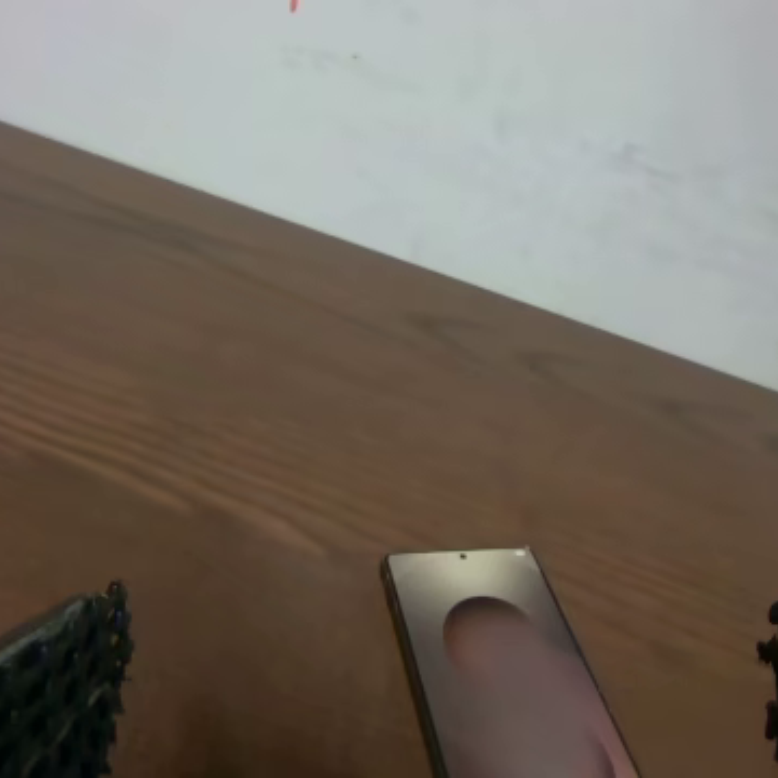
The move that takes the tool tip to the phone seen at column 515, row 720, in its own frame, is 1.9 cm to the right, 15.6 cm down and 11.2 cm forward.
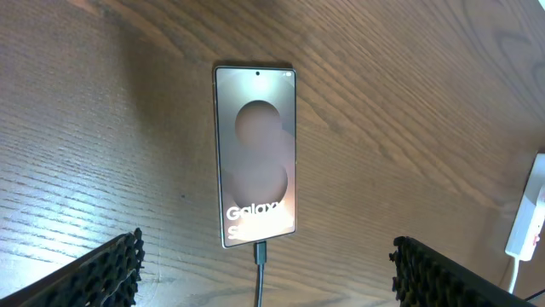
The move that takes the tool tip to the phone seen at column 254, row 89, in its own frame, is 1.8 cm to the left, 1.6 cm up and 17.2 cm forward.
